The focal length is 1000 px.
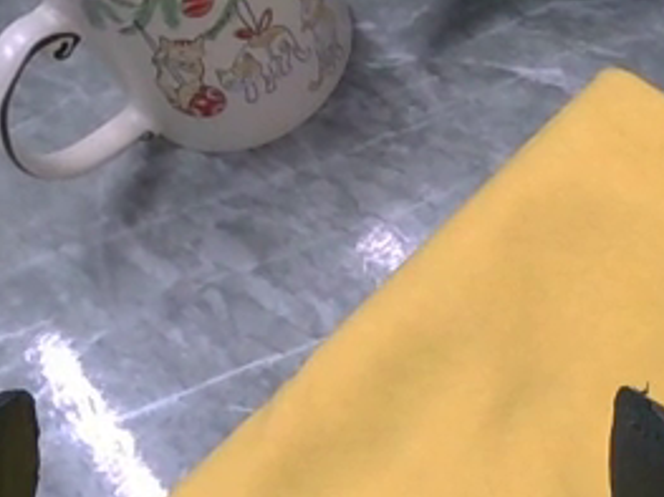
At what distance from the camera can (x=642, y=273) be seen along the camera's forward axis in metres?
0.313

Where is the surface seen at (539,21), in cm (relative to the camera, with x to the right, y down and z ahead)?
(8.4, -9.2, 40.6)

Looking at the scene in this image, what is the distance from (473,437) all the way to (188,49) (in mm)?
167

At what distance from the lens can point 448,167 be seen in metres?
0.389

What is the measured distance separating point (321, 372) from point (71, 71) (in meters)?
0.211

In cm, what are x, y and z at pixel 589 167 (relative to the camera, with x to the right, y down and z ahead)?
(8.6, -2.7, 33.0)

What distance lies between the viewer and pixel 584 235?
1.063 ft

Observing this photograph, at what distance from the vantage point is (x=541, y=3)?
40.9 centimetres

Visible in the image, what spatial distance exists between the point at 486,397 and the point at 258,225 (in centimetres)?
12.8

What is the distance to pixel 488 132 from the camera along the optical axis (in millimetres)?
391

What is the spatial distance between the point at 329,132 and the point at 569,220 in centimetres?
12.1

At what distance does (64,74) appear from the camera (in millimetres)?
463

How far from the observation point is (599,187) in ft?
1.070

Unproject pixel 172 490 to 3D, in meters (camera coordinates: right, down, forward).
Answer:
(-0.059, 0.090, 0.364)

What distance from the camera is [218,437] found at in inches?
14.48

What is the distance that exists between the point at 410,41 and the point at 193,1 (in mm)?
114

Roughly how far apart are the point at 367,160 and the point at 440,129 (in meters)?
0.032

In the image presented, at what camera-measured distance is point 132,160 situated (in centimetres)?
43.2

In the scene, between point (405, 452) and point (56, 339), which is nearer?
point (405, 452)
